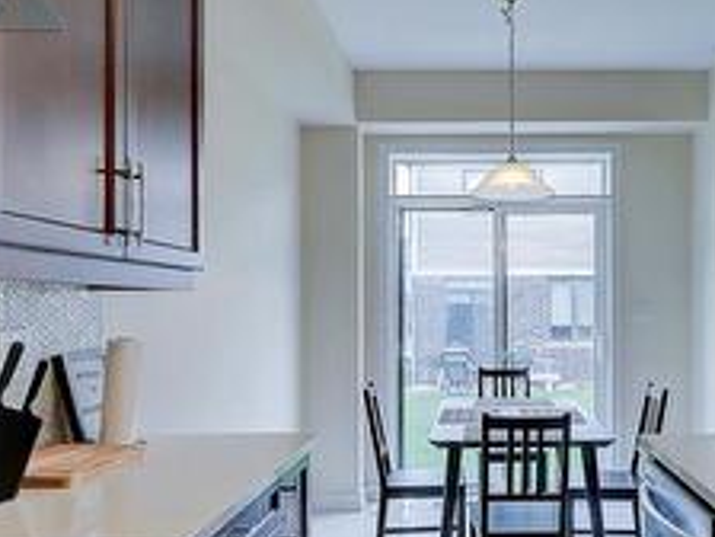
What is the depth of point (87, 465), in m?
2.082
